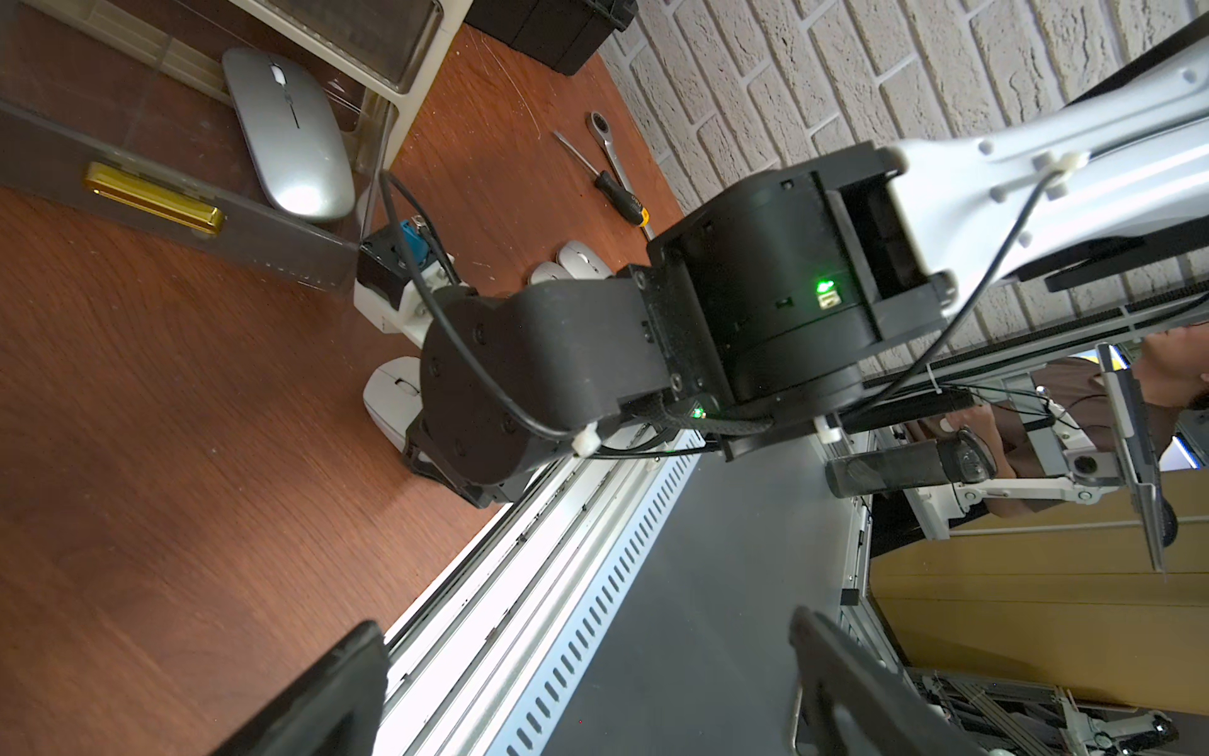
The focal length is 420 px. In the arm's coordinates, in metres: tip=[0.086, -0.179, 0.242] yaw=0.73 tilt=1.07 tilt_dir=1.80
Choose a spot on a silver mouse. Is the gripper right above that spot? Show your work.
Silver mouse: at (291, 132)
Where the gripper would land: (344, 600)
Gap right in the image ≈ -0.094 m
Gap up in the image ≈ 0.253 m
Image right, in the arm's axes = (cos(yaw), sin(yaw)) = (cos(0.73), sin(0.73)) = (0.745, 0.667)
Image up, in the arm's axes = (-sin(yaw), cos(yaw)) = (-0.667, 0.745)
Move = gap right × image right + gap up × image up = -0.094 × (0.745, 0.667) + 0.253 × (-0.667, 0.745) = (-0.239, 0.126) m
Target = tip + move = (0.086, -0.179) + (-0.239, 0.126) = (-0.153, -0.053) m
Distance to move = √((-0.239)² + 0.126²) = 0.270 m
Lined up (within 0.02 m)? 0.270 ≥ 0.02, so no
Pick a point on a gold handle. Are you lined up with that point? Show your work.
Gold handle: at (111, 182)
Where the gripper would land: (344, 600)
Gap right in the image ≈ -0.147 m
Gap up in the image ≈ 0.172 m
Image right, in the arm's axes = (cos(yaw), sin(yaw)) = (cos(0.73), sin(0.73)) = (0.745, 0.667)
Image up, in the arm's axes = (-sin(yaw), cos(yaw)) = (-0.667, 0.745)
Move = gap right × image right + gap up × image up = -0.147 × (0.745, 0.667) + 0.172 × (-0.667, 0.745) = (-0.224, 0.030) m
Target = tip + move = (0.086, -0.179) + (-0.224, 0.030) = (-0.138, -0.149) m
Distance to move = √((-0.224)² + 0.030²) = 0.226 m
Lined up (within 0.02 m)? 0.226 ≥ 0.02, so no
